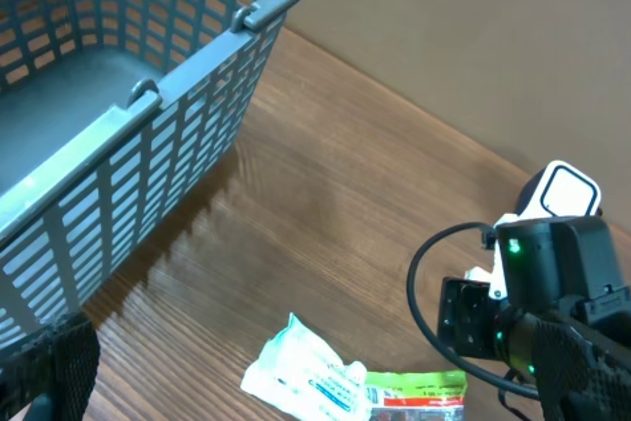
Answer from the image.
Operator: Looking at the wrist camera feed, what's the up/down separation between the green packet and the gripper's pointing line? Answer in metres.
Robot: down: 0.306 m
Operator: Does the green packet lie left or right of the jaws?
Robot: right
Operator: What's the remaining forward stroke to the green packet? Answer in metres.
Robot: roughly 0.218 m
